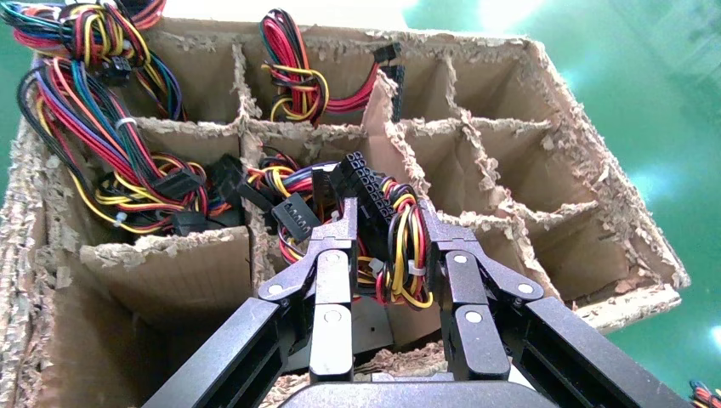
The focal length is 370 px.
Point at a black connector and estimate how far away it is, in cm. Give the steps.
Location: (293, 214)
Endpoints: (285, 227), (309, 207)
Span in pixels = √((309 - 285)² + (227 - 207)²) = 31 px
True span ≈ 1.8 cm
Distance = focal length × true span / span in pixels = 370 × 1.8 / 31 = 21.5 cm
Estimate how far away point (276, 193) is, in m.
0.221
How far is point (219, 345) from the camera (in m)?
0.080
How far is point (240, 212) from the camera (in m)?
0.243
